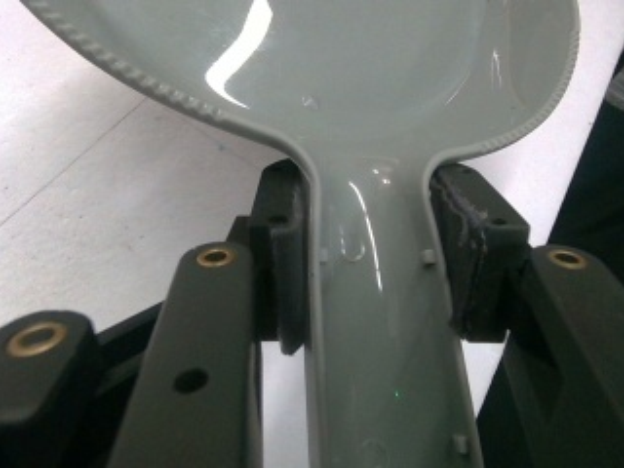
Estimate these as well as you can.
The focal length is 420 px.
**Tell me how far into the scene the spot at (176, 229) sits, measured from the camera. (in meters) Answer in JSON.**
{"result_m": 0.18}

**Farther one, the spot at (587, 147) or the spot at (311, 238)? Answer in JSON.**
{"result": "spot at (587, 147)"}

**I want to know how far the spot at (420, 39) is from the camera. (in meters) Answer in JSON.**
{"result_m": 0.14}

**the depth at the spot at (219, 443), in meters? Answer in JSON.**
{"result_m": 0.05}

**Quick one: depth of the spot at (416, 441), in meters? Answer in JSON.**
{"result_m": 0.08}

**Please tell me the depth of the spot at (468, 194) as seen from the camera. (in meters) Answer in JSON.**
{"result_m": 0.09}

